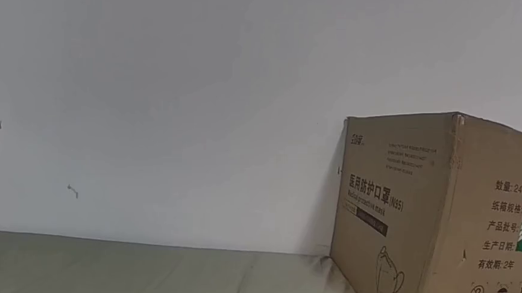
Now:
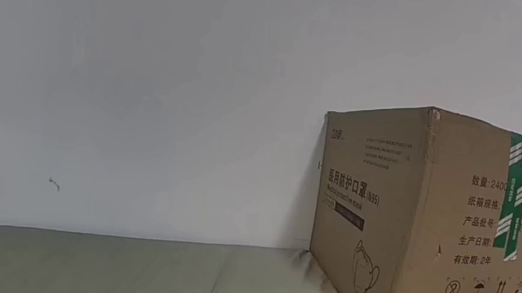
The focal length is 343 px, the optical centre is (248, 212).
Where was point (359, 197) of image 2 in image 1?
[382, 203]
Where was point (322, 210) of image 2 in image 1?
[343, 215]
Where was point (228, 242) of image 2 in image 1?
[248, 248]
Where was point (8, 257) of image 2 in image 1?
[27, 264]
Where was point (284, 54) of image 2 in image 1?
[302, 59]
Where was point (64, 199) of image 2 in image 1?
[83, 206]
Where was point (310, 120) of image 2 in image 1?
[328, 126]
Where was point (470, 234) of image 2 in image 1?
[494, 239]
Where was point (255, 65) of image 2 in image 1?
[274, 71]
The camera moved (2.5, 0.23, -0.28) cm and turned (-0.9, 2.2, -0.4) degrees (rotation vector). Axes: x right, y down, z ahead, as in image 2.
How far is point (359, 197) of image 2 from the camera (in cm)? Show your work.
Match in image 1: (382, 203)
Lens distortion: too large to triangulate
Depth ≈ 84.8 cm
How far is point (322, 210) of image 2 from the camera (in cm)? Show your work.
Match in image 1: (343, 215)
Lens distortion: small
Without the rotation = (343, 215) rotated by (0.9, -2.2, 0.4) degrees = (329, 210)
Parallax in x = 329 - 322 = 7 px, too small to triangulate
Depth ≈ 113.1 cm
